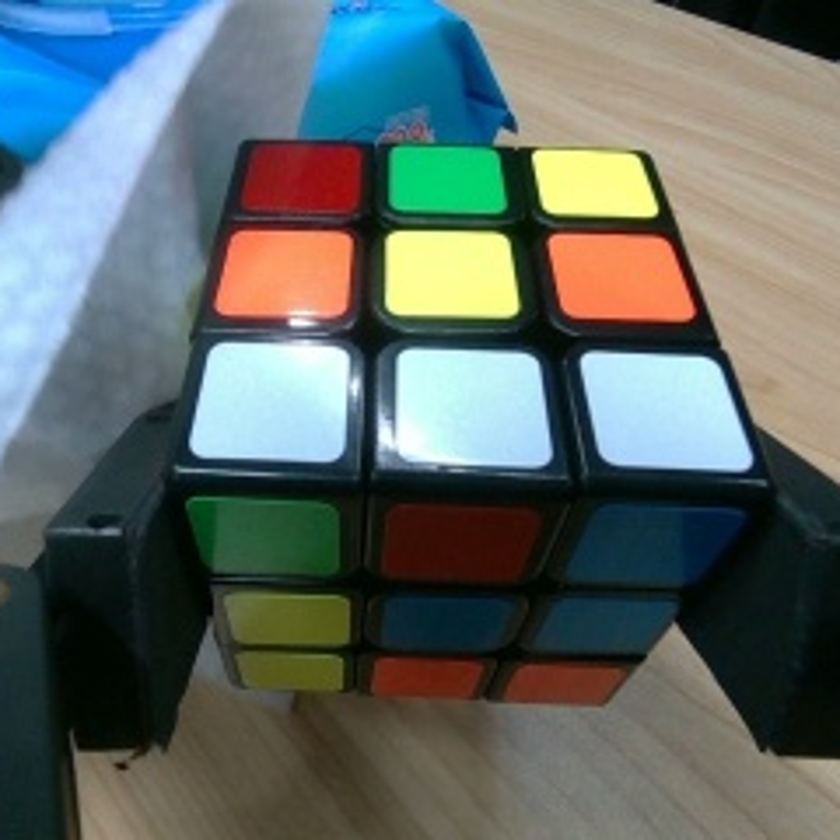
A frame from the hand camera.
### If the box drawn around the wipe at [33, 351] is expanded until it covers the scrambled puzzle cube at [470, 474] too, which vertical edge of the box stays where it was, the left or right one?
left

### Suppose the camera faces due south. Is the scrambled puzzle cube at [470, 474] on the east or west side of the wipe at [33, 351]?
west

